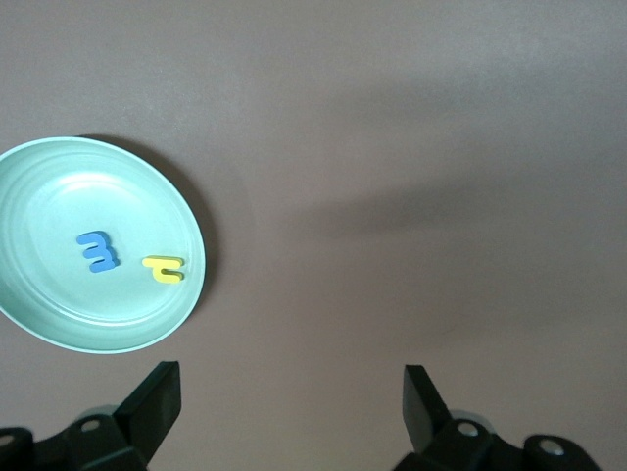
**Question:** Please report the distance between the lens and the green plate at (59, 329). Answer in m. Tell me briefly.
**Answer:** 0.358 m.

**Question:** Depth of the yellow hooked letter at (164, 268) from the viewer? Answer in m. Tell me briefly.
**Answer:** It's roughly 0.351 m from the lens.

**Question:** how far away is the spot at pixel (75, 96) from the camera in this shot
Answer in m. Tell me briefly.
**Answer:** It's 0.308 m away.

**Question:** What's the depth of the blue e-like letter at (97, 252) in this frame? Answer in m. Tell me briefly.
**Answer:** 0.342 m.

**Question:** The spot at pixel (96, 26) — depth? Answer in m. Tell me briefly.
**Answer:** That's 0.293 m.

**Question:** does the spot at pixel (470, 170) sit closer to the lens than the spot at pixel (435, 441) does
(yes/no)
**Answer:** no

**Question:** How much distance separates the camera from the spot at pixel (540, 308)? Answer in m. Tell me briefly.
**Answer:** The spot at pixel (540, 308) sits about 0.400 m away.

**Question:** So how far away from us is the spot at pixel (268, 288) in this picture? Answer in m. Tell me briefly.
**Answer:** I'd estimate 0.374 m.

